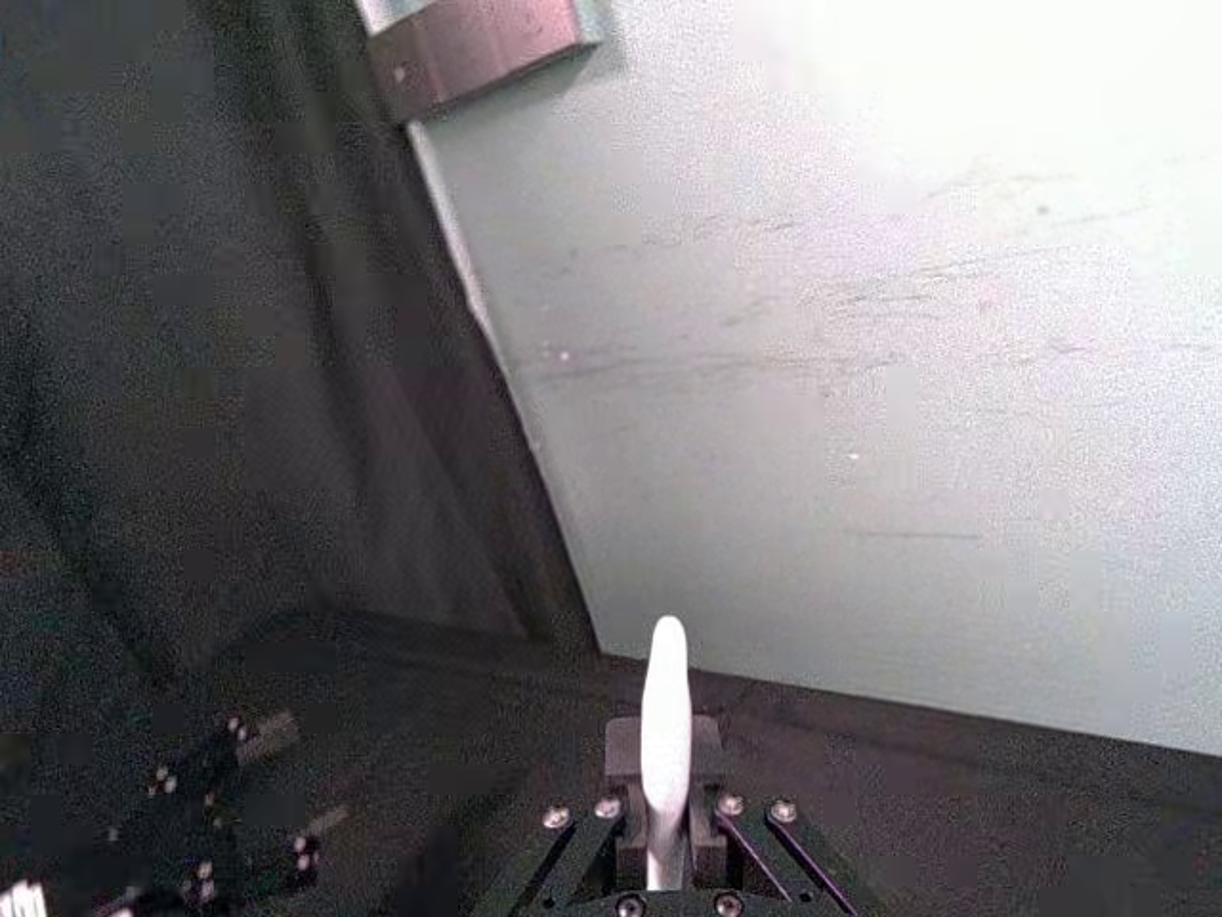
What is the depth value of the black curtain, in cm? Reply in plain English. 81.7cm from the camera.
